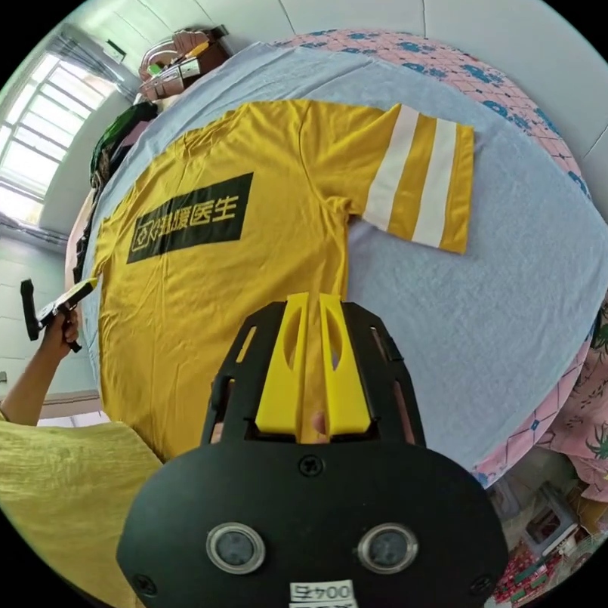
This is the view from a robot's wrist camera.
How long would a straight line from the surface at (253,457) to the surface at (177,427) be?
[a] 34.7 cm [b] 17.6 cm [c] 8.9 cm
a
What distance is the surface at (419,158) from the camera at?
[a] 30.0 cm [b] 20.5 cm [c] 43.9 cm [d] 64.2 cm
b
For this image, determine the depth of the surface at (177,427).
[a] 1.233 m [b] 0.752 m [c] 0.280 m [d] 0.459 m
c
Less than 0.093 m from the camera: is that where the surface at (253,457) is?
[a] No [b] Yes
b
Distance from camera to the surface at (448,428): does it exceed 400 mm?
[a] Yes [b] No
b
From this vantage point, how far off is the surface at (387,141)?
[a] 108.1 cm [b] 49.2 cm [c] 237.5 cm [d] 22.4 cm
d
